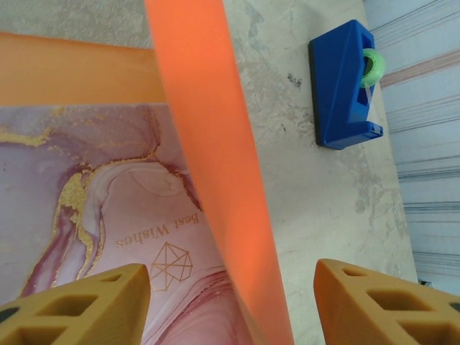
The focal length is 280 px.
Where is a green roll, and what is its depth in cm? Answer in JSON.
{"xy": [376, 68], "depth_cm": 34.6}
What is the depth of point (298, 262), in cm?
31.6
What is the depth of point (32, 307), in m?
0.07
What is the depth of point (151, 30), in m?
0.22
